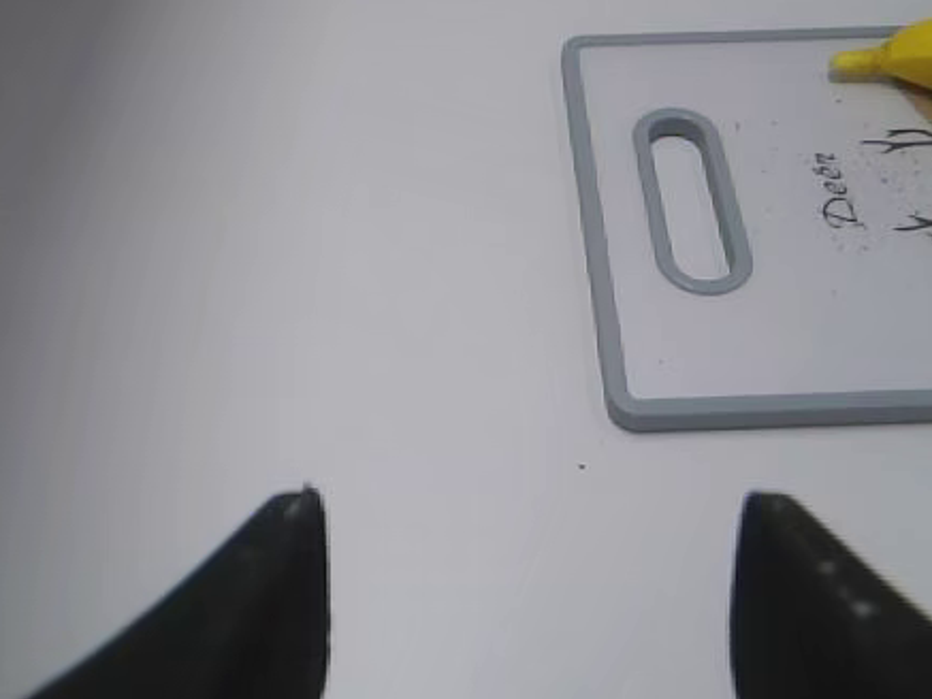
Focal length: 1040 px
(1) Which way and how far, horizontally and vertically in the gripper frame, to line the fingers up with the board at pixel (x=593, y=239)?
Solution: right by 3.1cm, then down by 6.1cm
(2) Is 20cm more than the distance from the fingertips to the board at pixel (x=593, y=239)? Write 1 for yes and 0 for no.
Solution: 0
